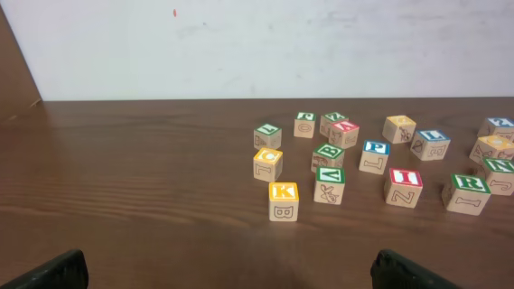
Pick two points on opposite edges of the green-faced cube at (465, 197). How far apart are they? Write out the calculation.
Real size ≈ 3.9 cm
Opposite edges: (463, 212), (469, 175)
Size in the image = sqrt((469 - 463)^2 + (212 - 175)^2) = 37 px
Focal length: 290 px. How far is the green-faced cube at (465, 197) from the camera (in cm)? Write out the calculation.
Distance from the camera = focal length * real size / size in the image = 290 * 3.9 / 37 = 30.6 cm
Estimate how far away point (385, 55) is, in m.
0.53
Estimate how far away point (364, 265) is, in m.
0.27
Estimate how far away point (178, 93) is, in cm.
62.7
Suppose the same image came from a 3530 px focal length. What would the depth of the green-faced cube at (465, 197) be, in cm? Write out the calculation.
Distance from the camera = focal length * real size / size in the image = 3530 * 3.9 / 37 = 372.1 cm
